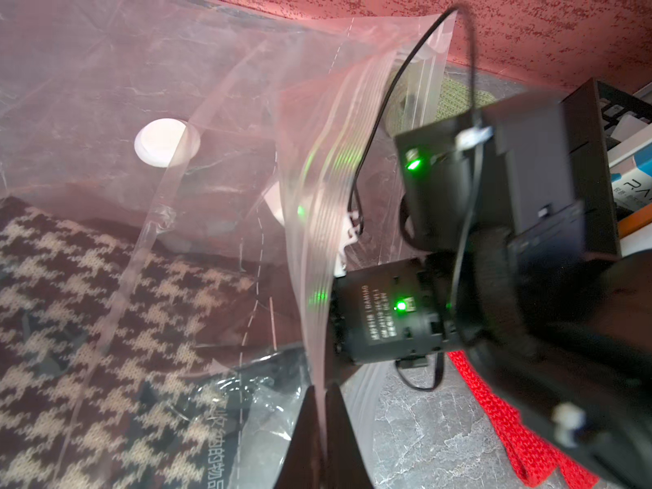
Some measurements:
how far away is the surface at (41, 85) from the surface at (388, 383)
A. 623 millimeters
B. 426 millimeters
B.
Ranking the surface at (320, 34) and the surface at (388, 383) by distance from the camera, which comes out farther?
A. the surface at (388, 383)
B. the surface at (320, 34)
B.
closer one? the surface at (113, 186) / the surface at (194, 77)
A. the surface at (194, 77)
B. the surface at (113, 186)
B.
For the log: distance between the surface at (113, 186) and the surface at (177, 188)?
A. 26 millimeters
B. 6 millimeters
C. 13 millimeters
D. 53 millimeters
D.
